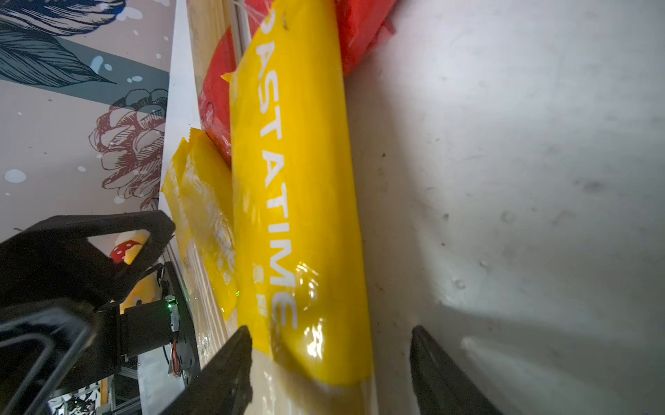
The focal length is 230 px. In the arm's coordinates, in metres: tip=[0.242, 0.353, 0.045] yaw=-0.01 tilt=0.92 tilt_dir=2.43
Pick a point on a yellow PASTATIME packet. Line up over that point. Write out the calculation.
Yellow PASTATIME packet: at (299, 215)
Where the gripper would land: (329, 337)
Error right in the image: about -0.001 m
Error up in the image: about 0.046 m
Image right, in the arm's axes = (cos(yaw), sin(yaw)) = (cos(-0.01), sin(-0.01)) = (1.000, -0.010)
Image up, in the arm's axes = (-sin(yaw), cos(yaw)) = (0.010, 1.000)
Move = error right * image right + error up * image up = -0.001 * (1.000, -0.010) + 0.046 * (0.010, 1.000) = (-0.001, 0.046) m
Target = tip + move = (0.242, 0.353) + (-0.001, 0.046) = (0.241, 0.399) m
Distance to move = sqrt((-0.001)^2 + 0.046^2) = 0.046 m
Lined up already (within 0.02 m)? 0.046 >= 0.02, so no
